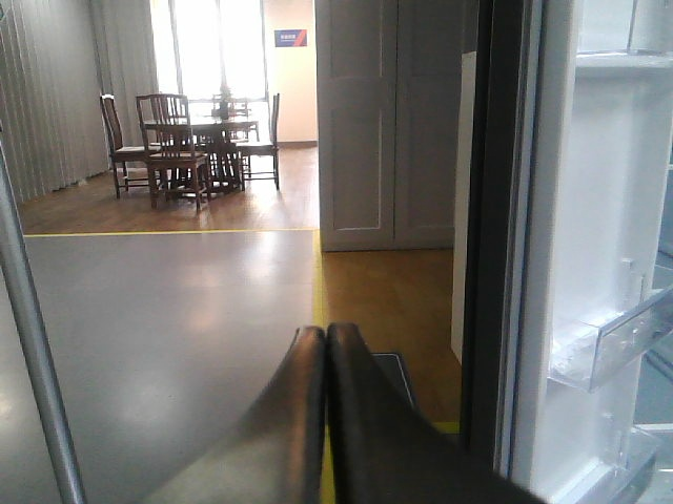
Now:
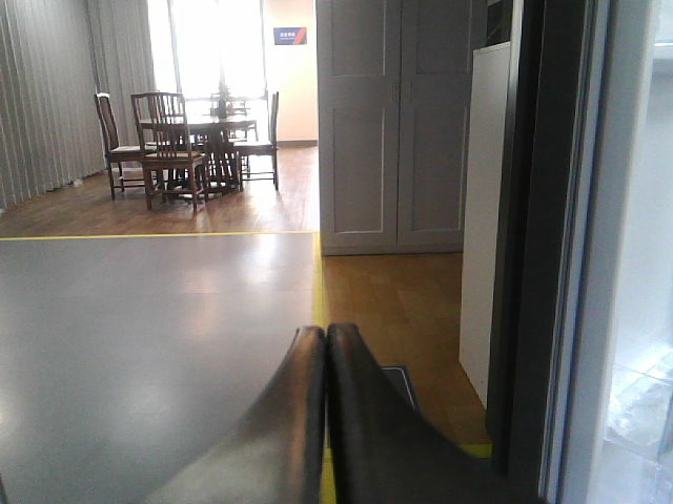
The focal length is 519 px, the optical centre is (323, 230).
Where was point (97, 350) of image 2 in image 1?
[107, 339]
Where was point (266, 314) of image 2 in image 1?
[268, 306]
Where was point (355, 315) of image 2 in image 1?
[354, 307]
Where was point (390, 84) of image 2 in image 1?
[387, 86]
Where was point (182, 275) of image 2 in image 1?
[186, 270]
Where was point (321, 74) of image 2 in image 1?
[320, 75]
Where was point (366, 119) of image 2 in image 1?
[364, 119]
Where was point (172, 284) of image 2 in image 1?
[177, 278]
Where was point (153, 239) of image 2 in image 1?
[157, 237]
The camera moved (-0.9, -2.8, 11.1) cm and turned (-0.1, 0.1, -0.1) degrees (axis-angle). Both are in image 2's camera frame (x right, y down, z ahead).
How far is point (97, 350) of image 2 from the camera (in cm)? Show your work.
In image 1: (107, 339)
Lens distortion: small
Without the rotation = (107, 339) rotated by (0.1, -0.1, 0.1) degrees = (106, 338)
Disparity in y = 338 - 350 = -12 px
Pixels from centre = 338 - 230 = 108 px
Depth = (focal length · move down - pixels from centre · move ahead) / disparity = (519 · (-2.8) - 108 · 11.1) / (-12) = (-1453.2 - 1198.8) / (-12) = -2652 / (-12) = 221.0 cm
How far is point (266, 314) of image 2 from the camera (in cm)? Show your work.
In image 1: (268, 306)
Lens distortion: small
Without the rotation = (268, 306) rotated by (0.1, -0.1, 0.1) degrees = (267, 305)
Disparity in y = 305 - 314 = -9 px, too small to triangulate
Depth ≈ 246.3 cm
